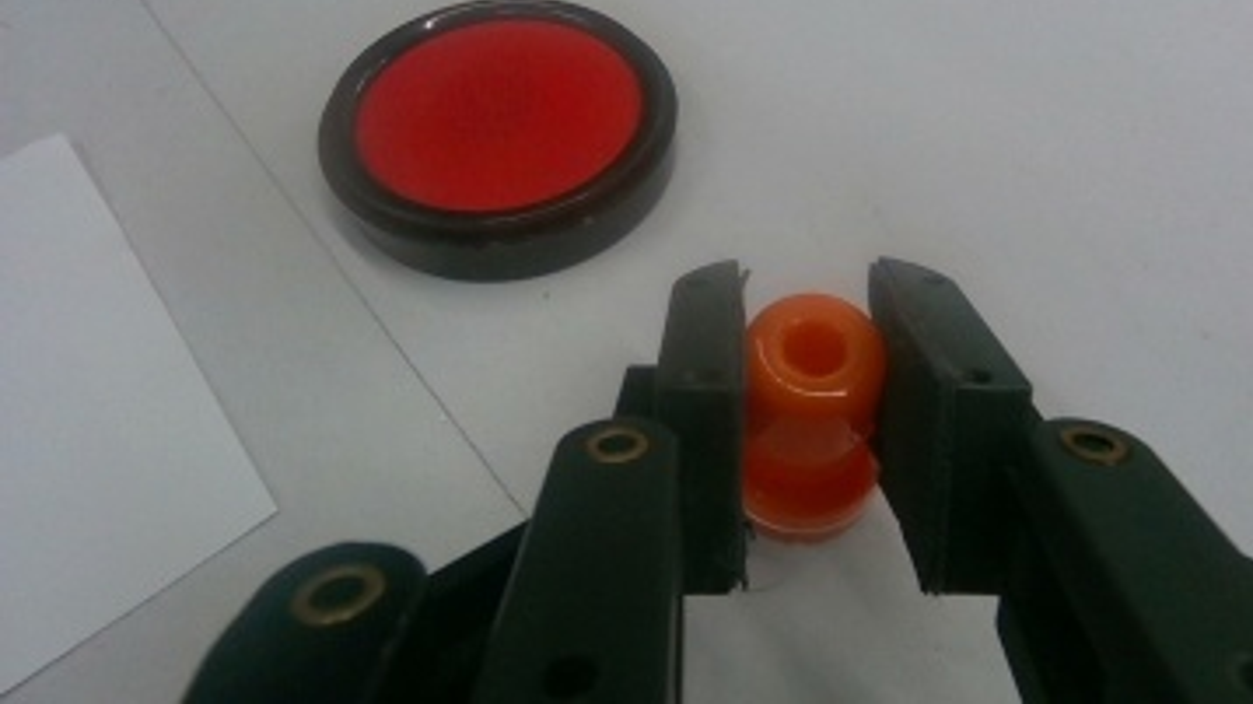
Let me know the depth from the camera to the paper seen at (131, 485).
4.6 inches
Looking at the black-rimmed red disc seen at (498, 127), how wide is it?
2.6 inches
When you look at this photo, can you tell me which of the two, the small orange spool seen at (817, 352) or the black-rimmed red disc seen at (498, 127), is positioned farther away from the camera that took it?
the black-rimmed red disc
